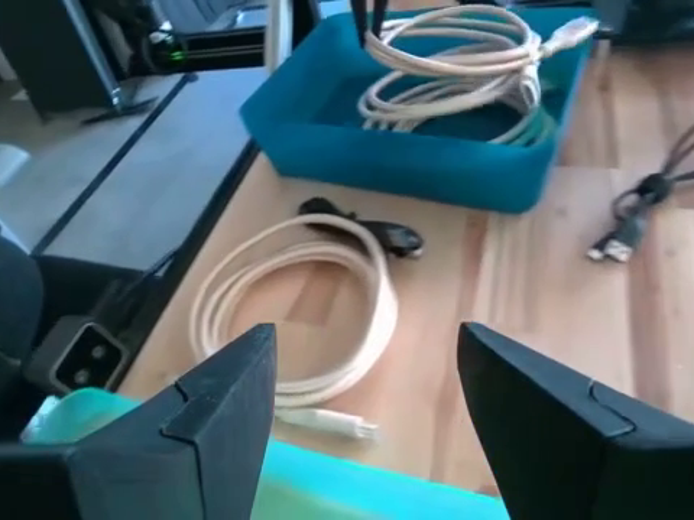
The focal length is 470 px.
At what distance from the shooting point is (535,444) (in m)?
0.075

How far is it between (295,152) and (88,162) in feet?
7.032

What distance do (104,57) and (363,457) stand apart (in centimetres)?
264.9

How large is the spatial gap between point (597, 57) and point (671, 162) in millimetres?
160

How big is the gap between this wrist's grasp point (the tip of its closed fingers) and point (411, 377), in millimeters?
182

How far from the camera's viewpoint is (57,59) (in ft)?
7.273

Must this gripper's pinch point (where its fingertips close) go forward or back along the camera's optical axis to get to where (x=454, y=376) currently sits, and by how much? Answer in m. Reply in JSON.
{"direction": "forward", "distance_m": 0.167}

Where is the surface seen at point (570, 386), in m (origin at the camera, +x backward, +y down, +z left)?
(-0.075, 0.020, -0.035)

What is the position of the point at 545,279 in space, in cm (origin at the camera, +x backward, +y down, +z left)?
(-30.6, 1.3, -12.8)

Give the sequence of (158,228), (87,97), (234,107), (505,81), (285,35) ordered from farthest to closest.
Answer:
(87,97), (234,107), (158,228), (285,35), (505,81)

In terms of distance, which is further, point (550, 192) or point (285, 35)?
point (285, 35)

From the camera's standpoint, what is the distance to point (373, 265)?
1.003ft

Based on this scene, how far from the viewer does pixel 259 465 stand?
0.089 metres

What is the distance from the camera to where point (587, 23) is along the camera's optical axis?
1.199 feet

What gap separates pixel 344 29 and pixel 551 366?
1.539 ft

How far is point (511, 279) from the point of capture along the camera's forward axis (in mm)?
311

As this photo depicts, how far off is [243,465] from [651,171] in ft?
1.224

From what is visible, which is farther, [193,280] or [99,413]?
[193,280]

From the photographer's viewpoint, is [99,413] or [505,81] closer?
[99,413]

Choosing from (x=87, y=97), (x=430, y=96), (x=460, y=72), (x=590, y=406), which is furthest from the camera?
(x=87, y=97)

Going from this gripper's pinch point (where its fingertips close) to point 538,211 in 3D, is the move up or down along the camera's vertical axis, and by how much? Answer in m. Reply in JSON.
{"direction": "up", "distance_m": 0.054}

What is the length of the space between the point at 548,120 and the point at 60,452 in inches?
15.54

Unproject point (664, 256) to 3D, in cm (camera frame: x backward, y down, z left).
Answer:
(-29.9, -0.2, -19.9)

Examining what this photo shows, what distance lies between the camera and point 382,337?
11.34 inches

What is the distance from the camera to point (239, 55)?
594 millimetres

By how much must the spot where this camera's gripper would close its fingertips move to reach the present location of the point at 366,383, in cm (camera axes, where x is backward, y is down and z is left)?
(-17.5, 5.6, -0.5)

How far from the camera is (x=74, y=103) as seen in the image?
2.392 meters
